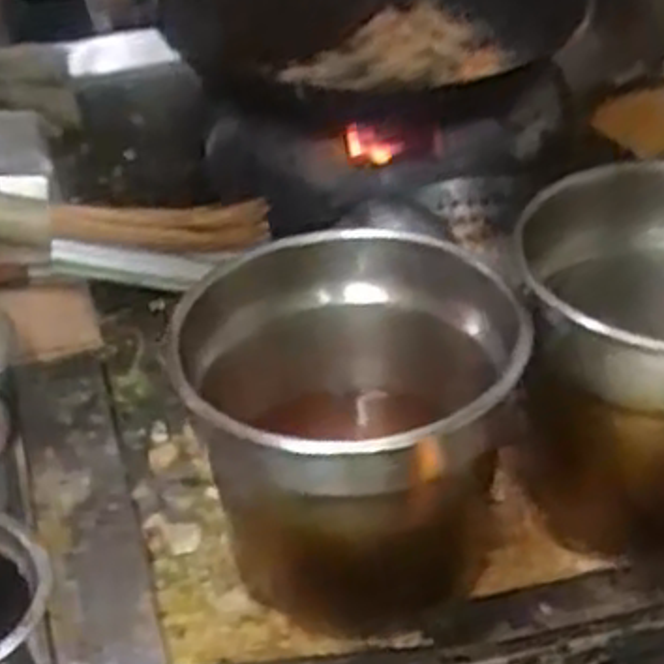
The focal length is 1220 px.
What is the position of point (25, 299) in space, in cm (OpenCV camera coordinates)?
(-30.3, -3.3, 119.2)

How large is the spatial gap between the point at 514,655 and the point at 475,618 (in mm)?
37

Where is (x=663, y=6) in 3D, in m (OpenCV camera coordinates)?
(0.466, -0.456, 1.812)

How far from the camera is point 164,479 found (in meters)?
1.011

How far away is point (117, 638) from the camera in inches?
32.87

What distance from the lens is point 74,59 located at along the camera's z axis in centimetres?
172.9

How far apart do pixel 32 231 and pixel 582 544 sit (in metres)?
0.652

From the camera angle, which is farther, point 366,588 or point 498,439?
point 366,588

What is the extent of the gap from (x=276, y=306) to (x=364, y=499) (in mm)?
207

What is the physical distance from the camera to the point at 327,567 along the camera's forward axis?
81.0 centimetres

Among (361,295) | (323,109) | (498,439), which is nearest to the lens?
(498,439)

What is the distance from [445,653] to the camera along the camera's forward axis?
809mm

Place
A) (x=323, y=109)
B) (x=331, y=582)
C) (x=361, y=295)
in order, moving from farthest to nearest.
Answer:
(x=323, y=109)
(x=361, y=295)
(x=331, y=582)

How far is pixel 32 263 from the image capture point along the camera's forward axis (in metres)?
1.246

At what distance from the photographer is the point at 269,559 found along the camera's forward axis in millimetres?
812

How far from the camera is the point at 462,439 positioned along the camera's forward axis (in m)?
0.735

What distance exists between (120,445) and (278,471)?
0.318m

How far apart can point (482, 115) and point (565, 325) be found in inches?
21.24

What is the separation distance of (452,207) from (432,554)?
486 mm

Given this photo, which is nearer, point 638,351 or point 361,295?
point 638,351

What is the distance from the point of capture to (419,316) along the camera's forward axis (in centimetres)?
91.0

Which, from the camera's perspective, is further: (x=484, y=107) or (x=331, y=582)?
(x=484, y=107)

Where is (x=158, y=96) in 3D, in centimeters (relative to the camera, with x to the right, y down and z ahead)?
(-25.9, -34.9, 183.9)
